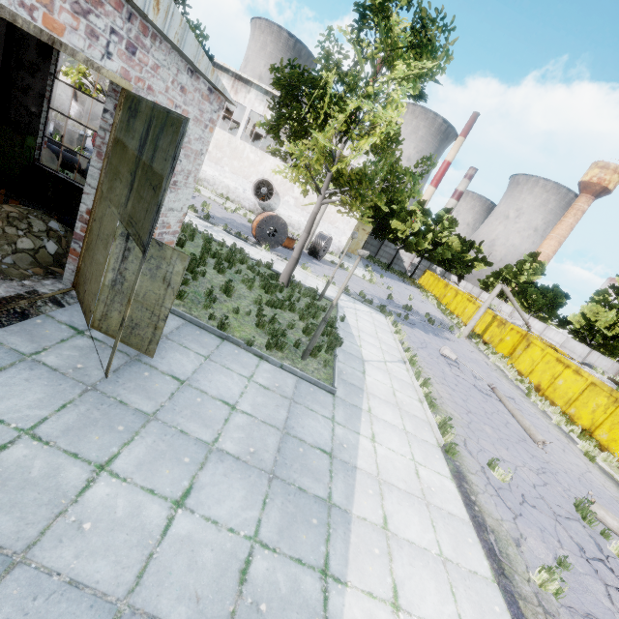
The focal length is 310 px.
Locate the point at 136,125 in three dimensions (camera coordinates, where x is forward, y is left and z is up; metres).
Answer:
(4.63, 2.58, 2.76)

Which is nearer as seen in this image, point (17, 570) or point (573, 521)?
point (17, 570)

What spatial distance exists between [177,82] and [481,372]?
17.6 meters

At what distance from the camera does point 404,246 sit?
44.1 metres

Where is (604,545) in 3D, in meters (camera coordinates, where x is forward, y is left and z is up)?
(7.29, -6.96, -5.57)

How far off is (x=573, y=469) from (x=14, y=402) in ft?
49.7

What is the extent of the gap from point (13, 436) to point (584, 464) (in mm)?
16585

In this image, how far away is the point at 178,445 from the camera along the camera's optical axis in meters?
4.43

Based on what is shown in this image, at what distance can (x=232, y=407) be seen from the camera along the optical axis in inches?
221

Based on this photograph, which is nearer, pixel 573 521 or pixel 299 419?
pixel 299 419

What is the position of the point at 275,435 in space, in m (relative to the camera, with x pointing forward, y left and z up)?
(5.49, 0.61, -2.24)

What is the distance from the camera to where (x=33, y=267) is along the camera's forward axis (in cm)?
630

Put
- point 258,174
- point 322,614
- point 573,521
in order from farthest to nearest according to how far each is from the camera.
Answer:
point 258,174 > point 573,521 > point 322,614

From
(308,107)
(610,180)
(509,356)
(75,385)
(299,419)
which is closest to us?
(75,385)

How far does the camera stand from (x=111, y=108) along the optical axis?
5.26 m

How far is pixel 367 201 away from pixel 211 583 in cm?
1155

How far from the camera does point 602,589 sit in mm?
5965

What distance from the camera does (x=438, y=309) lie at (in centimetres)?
3194

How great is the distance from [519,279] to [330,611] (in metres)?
48.6

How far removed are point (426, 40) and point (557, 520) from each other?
14.1m

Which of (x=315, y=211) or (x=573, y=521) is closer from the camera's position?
(x=573, y=521)

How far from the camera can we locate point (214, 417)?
5.20m

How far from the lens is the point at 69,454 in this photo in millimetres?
3660
